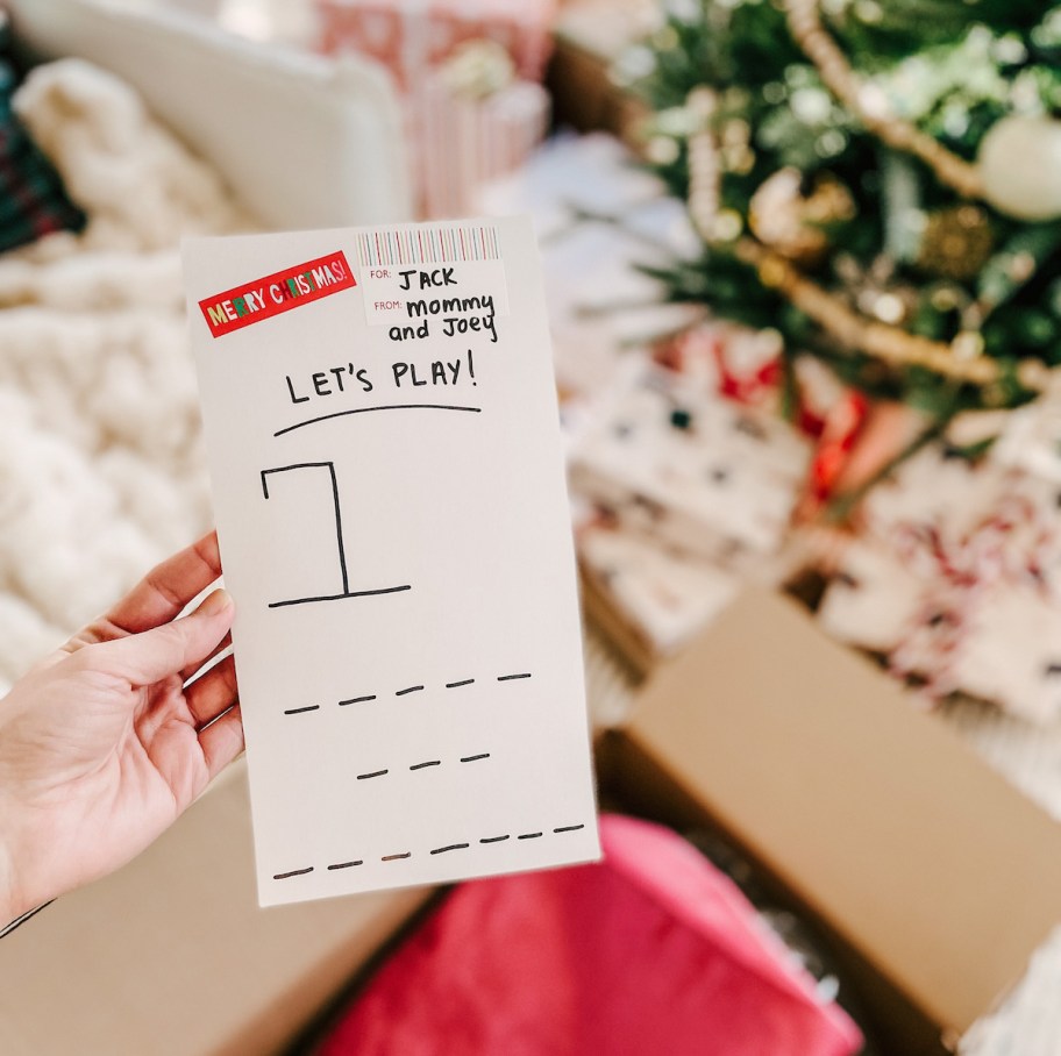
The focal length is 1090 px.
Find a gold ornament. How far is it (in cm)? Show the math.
Position in the image: (798, 214)
Opposite edges: (748, 222), (854, 205)
Size in pixels = √((854 − 748)² + (222 − 205)²) = 107 px
Real size ≈ 7.1 cm
Distance from the camera = focal length × real size ÷ size in pixels = 1090 × 7.1 ÷ 107 = 72.3 cm
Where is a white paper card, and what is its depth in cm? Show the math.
Position in the image: (393, 554)
Opposite edges: (356, 233), (435, 879)
Size in pixels = √((435 − 356)² + (879 − 233)²) = 651 px
Real size ≈ 28.1 cm
Distance from the camera = focal length × real size ÷ size in pixels = 1090 × 28.1 ÷ 651 = 47.0 cm
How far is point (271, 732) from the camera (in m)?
0.471
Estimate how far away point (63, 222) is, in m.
0.726
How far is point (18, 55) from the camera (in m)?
0.783
